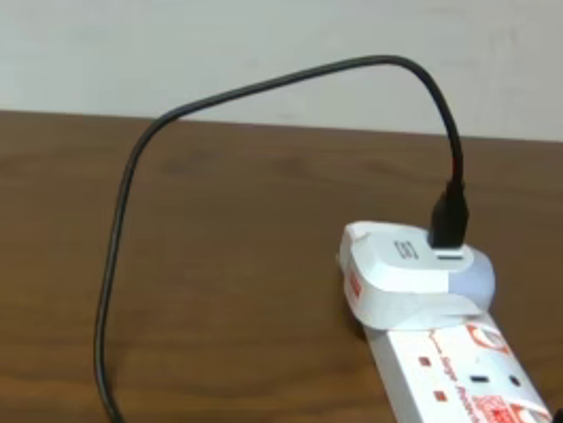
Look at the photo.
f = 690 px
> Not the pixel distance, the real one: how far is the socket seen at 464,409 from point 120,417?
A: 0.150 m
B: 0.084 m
A
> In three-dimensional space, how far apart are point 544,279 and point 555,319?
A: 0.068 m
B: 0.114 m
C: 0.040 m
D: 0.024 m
C
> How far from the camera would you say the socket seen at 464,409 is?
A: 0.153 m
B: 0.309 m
B
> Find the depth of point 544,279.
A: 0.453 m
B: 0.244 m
A
